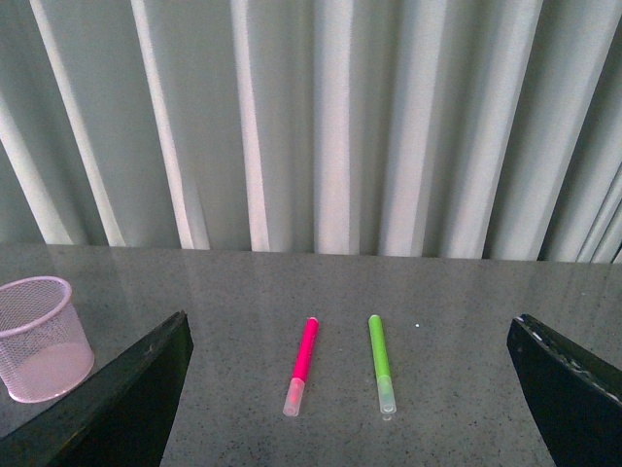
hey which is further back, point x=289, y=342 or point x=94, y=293 That would be point x=94, y=293.
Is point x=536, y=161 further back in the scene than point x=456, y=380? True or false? True
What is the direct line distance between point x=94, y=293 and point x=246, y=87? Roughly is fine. ~37 cm
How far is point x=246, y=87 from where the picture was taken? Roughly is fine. 51 cm.
